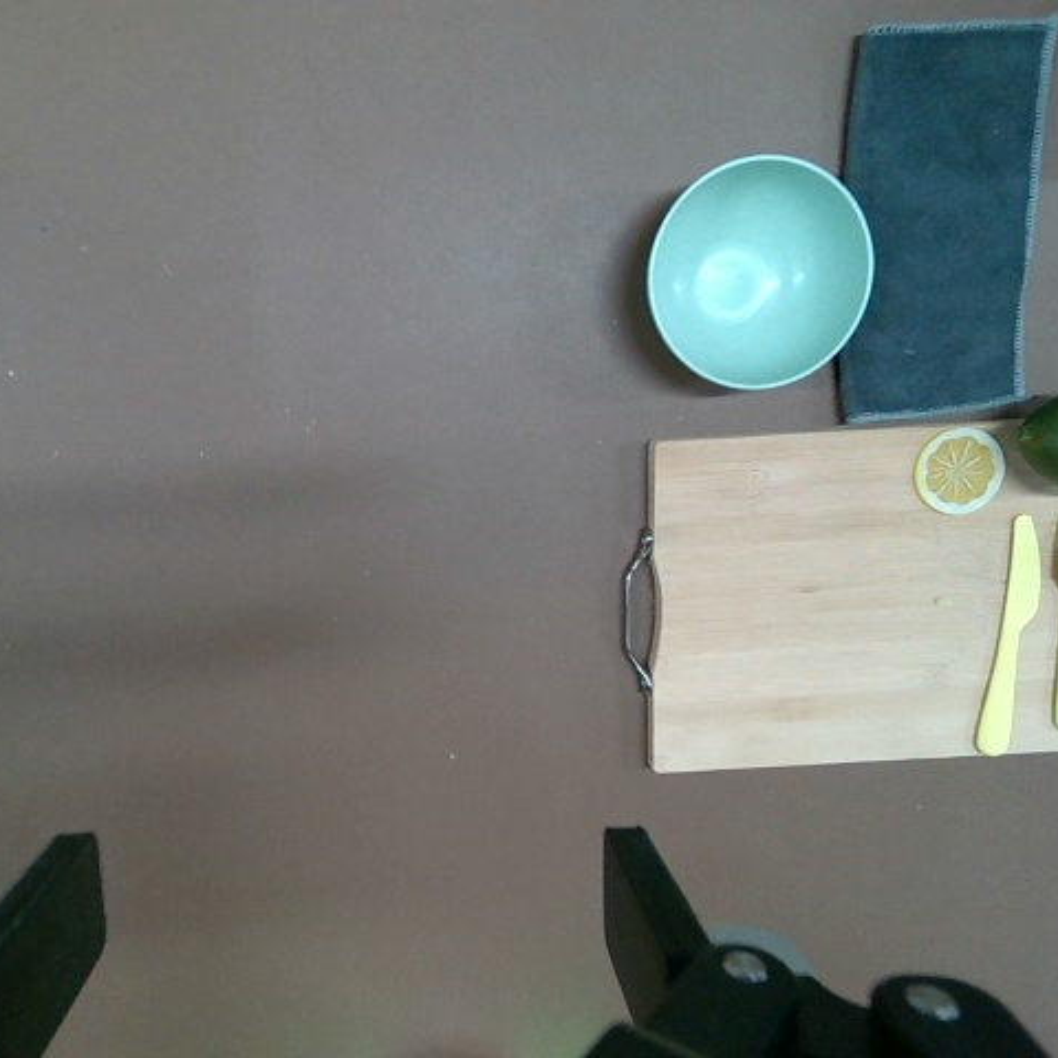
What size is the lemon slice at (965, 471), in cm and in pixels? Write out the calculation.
Real size ≈ 5.9 cm
Edges: (915, 471), (1003, 471)
Size in the image = 1003 − 915 = 88 px
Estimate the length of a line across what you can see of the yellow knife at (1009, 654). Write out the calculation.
Real size ≈ 16.7 cm
Edges: (991, 755), (1033, 521)
Size in the image = √((1033 − 991)² + (755 − 521)²) = 238 px
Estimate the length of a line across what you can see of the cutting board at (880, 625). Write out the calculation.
Real size ≈ 23.5 cm
Edges: (870, 429), (888, 759)
Size in the image = √((888 − 870)² + (759 − 429)²) = 330 px
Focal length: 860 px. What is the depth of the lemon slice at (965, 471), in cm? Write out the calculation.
Depth = focal length × real size / size in the image = 860 × 5.9 / 88 = 57.7 cm
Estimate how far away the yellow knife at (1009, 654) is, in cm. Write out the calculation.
Depth = focal length × real size / size in the image = 860 × 16.7 / 238 = 60.3 cm
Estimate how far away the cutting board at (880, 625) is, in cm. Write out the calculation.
Depth = focal length × real size / size in the image = 860 × 23.5 / 330 = 61.2 cm
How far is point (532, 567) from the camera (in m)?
0.582
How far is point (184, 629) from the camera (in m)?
0.591
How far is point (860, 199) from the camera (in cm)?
53.3
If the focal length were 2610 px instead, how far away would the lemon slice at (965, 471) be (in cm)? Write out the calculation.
Depth = focal length × real size / size in the image = 2610 × 5.9 / 88 = 175.0 cm
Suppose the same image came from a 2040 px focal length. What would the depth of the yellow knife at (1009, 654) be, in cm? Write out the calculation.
Depth = focal length × real size / size in the image = 2040 × 16.7 / 238 = 143.1 cm
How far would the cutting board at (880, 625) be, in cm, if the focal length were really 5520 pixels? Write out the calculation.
Depth = focal length × real size / size in the image = 5520 × 23.5 / 330 = 393.1 cm
